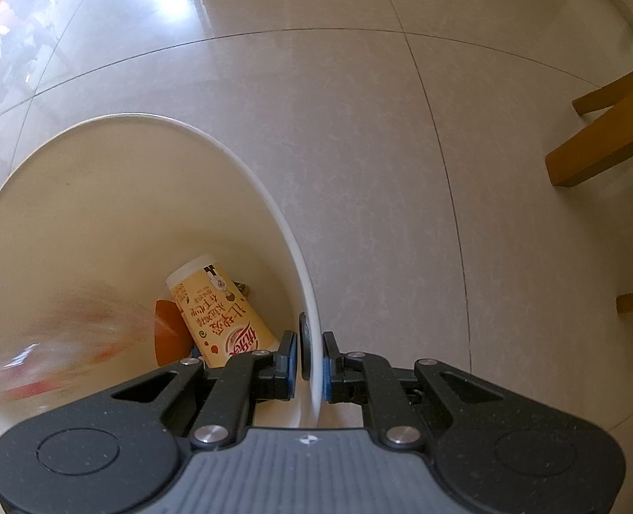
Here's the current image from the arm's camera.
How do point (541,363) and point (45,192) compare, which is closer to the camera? point (45,192)
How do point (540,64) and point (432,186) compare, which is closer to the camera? point (432,186)
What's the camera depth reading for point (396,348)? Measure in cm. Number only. 37.7
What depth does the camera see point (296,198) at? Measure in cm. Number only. 40.3
